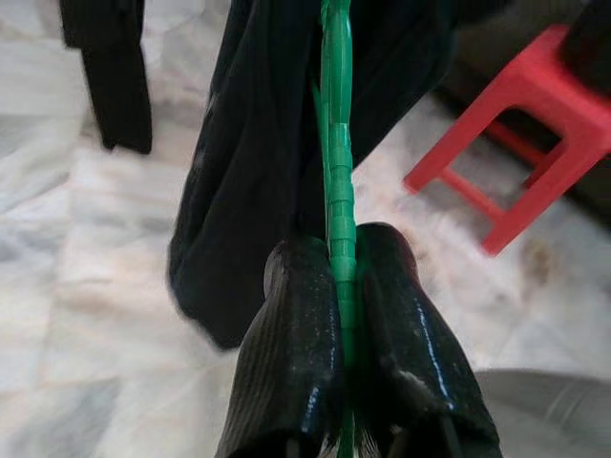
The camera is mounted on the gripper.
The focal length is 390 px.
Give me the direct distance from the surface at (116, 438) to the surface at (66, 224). ~475mm
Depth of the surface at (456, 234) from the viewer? ~1088mm
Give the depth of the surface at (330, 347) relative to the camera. ~61mm
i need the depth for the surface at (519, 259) ~1085mm
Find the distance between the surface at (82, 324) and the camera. ~791mm
